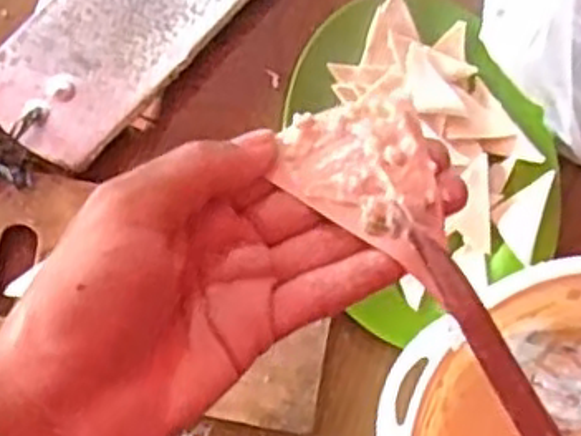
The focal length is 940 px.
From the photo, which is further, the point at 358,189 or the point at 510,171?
the point at 510,171

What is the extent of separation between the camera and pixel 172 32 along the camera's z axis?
648mm

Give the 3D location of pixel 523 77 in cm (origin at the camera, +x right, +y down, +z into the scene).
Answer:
(14.9, -9.1, 61.8)

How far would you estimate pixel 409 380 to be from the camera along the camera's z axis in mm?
536

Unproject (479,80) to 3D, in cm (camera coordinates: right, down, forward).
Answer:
(12.7, -9.3, 64.8)

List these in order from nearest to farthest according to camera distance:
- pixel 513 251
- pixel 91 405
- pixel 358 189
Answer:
pixel 91 405, pixel 358 189, pixel 513 251

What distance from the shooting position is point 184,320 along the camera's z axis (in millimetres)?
304

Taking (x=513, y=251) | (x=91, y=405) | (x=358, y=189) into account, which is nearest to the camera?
(x=91, y=405)

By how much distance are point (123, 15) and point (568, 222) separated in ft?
1.124

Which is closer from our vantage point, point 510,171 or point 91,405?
point 91,405

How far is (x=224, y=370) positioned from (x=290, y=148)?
0.254 ft

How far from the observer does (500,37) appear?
2.057 feet

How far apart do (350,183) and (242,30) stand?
0.388 metres

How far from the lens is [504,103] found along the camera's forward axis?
63.9 cm

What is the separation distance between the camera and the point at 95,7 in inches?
25.69

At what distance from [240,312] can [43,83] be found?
0.380m

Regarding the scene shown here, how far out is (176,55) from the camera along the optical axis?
0.646 m

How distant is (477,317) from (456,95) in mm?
355

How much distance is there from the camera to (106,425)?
0.908ft

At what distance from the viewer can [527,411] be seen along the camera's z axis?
314 millimetres

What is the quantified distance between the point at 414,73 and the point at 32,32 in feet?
0.873

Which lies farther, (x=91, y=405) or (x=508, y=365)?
(x=508, y=365)

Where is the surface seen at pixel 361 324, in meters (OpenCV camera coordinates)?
(0.046, 0.071, 0.632)
